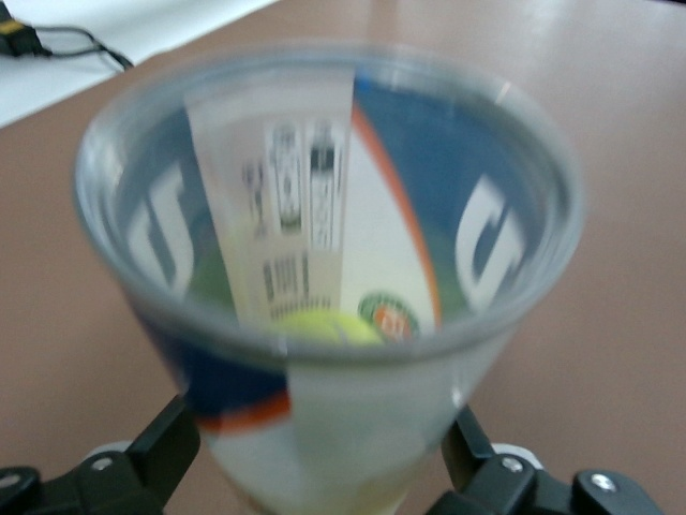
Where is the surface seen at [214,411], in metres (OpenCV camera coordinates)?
(-0.033, 0.037, 0.103)

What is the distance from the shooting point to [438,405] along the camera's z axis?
11.9 cm

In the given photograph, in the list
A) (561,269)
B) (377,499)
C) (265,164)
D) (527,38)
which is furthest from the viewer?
(527,38)

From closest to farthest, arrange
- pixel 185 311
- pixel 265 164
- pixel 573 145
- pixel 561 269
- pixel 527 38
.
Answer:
pixel 185 311, pixel 265 164, pixel 561 269, pixel 573 145, pixel 527 38

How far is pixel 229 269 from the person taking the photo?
0.188 m

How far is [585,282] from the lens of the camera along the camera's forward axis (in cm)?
31.0

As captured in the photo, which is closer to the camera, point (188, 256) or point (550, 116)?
point (188, 256)

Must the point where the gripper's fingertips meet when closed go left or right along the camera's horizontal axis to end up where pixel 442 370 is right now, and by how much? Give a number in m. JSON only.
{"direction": "right", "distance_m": 0.035}

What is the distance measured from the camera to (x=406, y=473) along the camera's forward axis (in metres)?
0.137

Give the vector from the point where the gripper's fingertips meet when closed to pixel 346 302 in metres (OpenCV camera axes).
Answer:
(0.011, -0.041, 0.056)

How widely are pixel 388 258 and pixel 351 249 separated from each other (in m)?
0.019

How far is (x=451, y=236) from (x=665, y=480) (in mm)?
186

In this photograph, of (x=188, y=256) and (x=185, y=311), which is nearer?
(x=185, y=311)

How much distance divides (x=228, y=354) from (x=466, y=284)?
125 millimetres

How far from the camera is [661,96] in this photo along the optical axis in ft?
1.619

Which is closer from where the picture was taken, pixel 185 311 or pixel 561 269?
pixel 185 311

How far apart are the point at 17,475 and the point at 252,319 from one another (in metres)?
0.116

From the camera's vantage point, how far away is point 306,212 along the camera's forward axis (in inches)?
7.62

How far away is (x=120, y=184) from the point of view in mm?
131

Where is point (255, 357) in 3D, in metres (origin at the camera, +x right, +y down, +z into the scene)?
(-0.018, 0.019, 0.082)

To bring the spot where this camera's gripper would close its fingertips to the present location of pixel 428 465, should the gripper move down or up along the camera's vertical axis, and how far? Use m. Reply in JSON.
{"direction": "down", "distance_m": 0.044}

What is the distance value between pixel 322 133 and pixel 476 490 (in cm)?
14.0

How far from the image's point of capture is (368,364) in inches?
3.46

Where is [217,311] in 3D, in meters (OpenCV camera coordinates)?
(-0.058, 0.022, 0.186)

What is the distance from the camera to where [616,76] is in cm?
52.0

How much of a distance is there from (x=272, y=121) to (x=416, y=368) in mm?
119

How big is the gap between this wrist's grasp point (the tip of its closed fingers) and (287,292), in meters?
0.070
